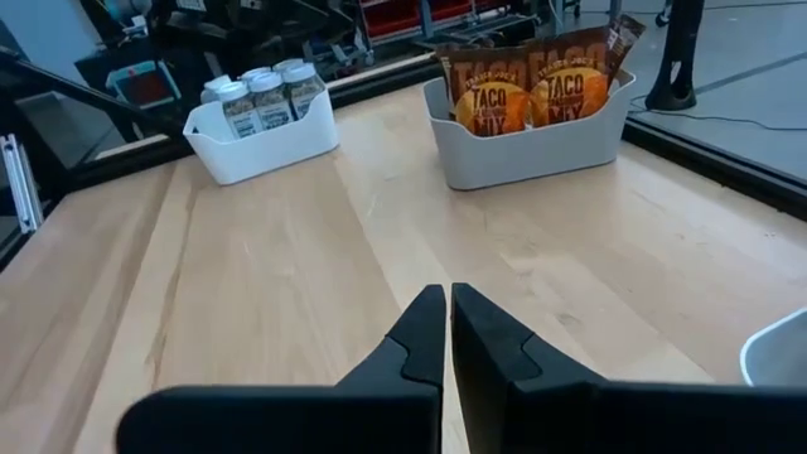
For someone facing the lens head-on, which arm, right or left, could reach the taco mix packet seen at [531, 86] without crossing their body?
left
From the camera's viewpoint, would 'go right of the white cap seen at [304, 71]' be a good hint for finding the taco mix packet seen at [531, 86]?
yes
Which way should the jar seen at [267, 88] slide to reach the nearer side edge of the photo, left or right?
left
